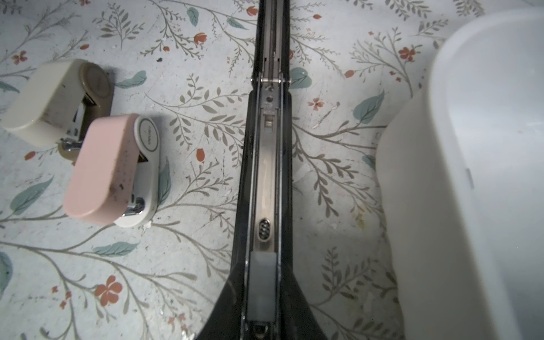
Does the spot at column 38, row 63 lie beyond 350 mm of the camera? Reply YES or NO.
NO.
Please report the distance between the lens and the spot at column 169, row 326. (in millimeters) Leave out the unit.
109
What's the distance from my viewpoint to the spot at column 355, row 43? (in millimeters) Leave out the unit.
160
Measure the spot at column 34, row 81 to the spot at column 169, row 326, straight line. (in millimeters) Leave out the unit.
161
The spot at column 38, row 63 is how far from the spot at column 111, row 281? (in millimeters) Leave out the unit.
192
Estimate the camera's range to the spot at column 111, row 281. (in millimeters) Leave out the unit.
117
